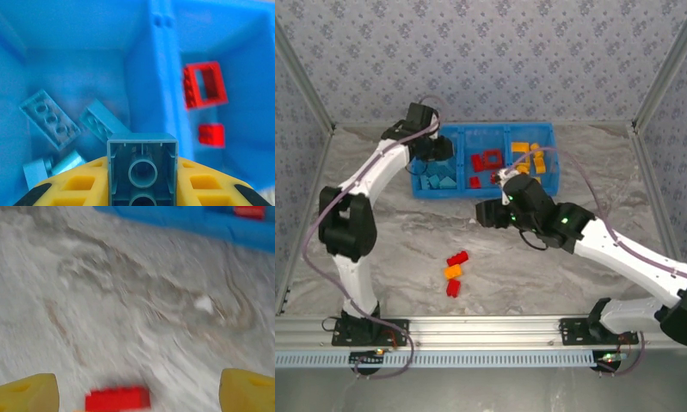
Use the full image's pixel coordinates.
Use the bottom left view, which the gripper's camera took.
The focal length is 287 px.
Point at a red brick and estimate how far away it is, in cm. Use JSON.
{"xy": [116, 400], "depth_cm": 29.3}
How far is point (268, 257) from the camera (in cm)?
32.1
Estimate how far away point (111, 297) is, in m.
0.38
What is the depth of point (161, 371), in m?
0.32
